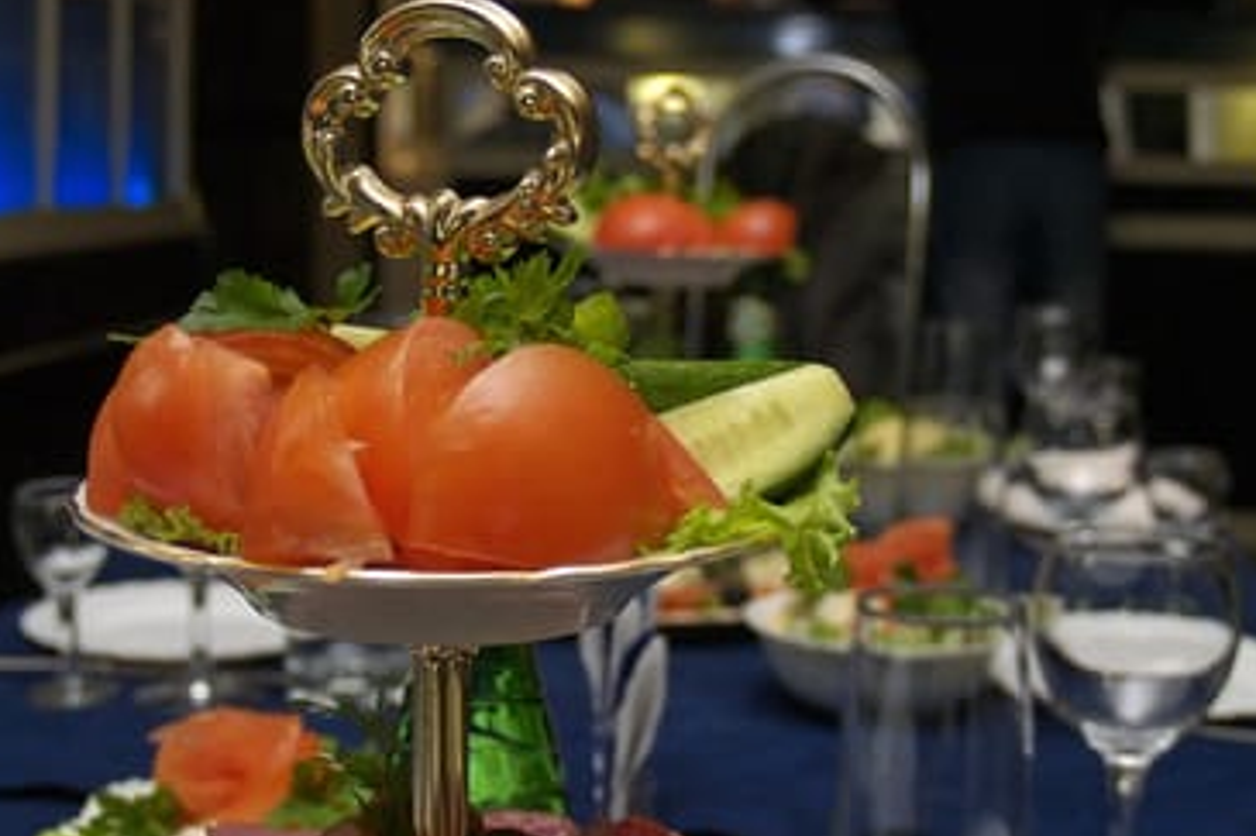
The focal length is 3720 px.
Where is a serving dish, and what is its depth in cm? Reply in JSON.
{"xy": [153, 624], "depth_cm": 222.0}
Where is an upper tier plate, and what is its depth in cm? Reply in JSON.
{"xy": [421, 593], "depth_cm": 105.7}
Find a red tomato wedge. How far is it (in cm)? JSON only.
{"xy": [545, 469], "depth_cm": 105.7}
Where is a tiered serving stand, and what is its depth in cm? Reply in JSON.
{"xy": [445, 256], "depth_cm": 113.0}
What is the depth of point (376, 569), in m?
1.055
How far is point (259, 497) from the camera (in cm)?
106.6
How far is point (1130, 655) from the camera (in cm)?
160.9
